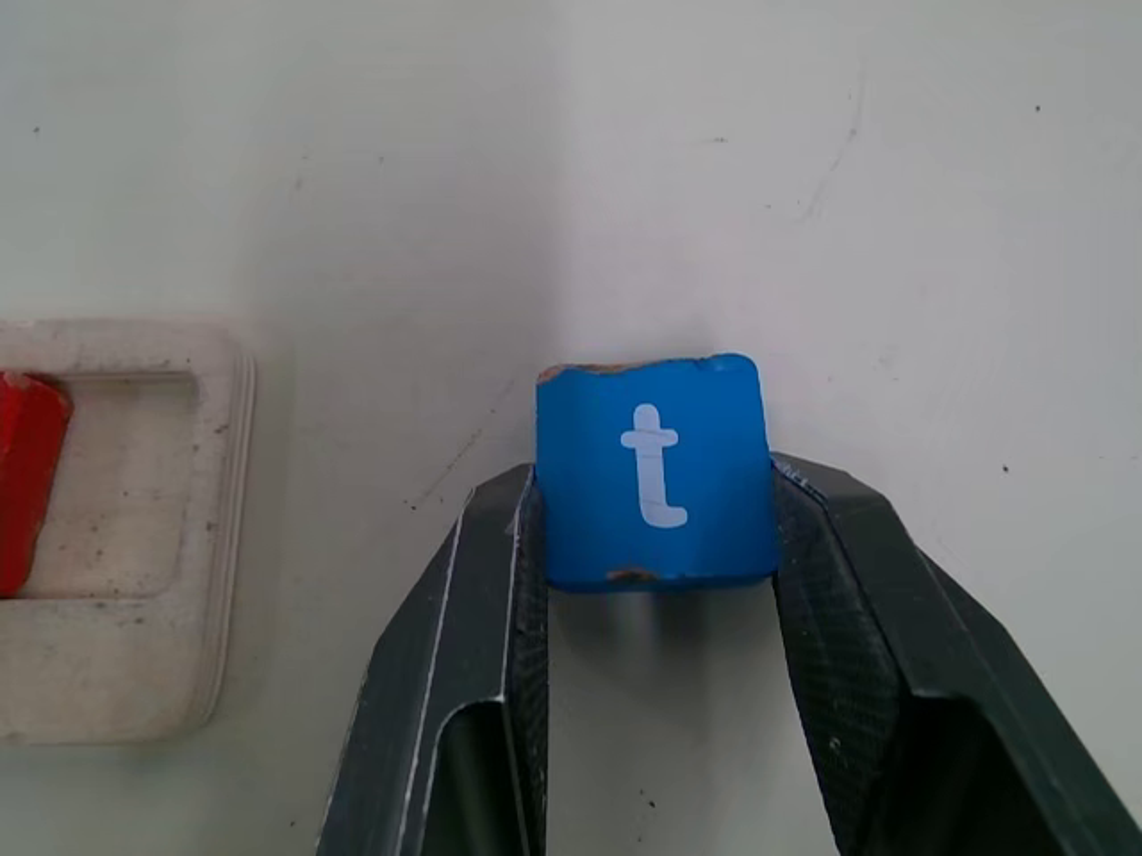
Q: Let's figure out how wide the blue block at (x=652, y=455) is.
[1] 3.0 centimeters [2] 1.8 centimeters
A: 1
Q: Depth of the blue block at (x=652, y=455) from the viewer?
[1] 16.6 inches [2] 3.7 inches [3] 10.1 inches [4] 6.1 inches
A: 2
